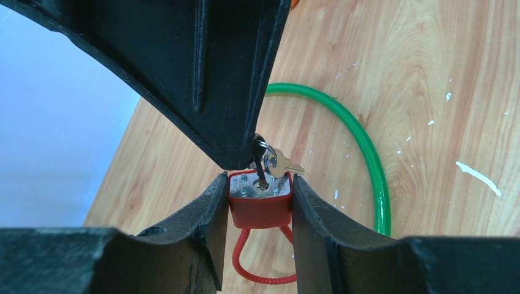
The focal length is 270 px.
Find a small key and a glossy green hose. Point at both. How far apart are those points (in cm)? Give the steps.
Small key: pixel (280, 165), depth ≈ 13.3 cm
Glossy green hose: pixel (282, 88), depth ≈ 32.4 cm
Offset in the image plane ≈ 8.3 cm
Depth offset = 32.4 - 13.3 = 19.1 cm
Straight-line distance = sqrt(offset in the image plane^2 + depth offset^2) = sqrt(8.3^2 + 19.1^2) = 20.8 cm
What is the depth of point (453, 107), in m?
0.214
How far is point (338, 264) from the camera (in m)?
0.057
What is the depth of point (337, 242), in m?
0.061
